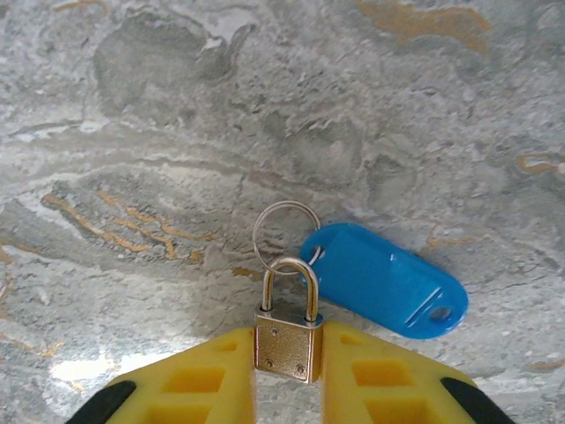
Q1. Going left to right through the image, is the blue key tag at [384, 281] the first of the padlock and the blue key tag at [384, 281] you would count?
a: no b: yes
A1. a

Q2. If a detector's box for the blue key tag at [384, 281] landed squarely on the padlock, is the box displaced to the left or right of where it belongs?
a: right b: left
A2. b

Q3. If y grows downward from the top of the photo, does the padlock have a bigger y than the blue key tag at [384, 281]?
a: yes b: no
A3. a

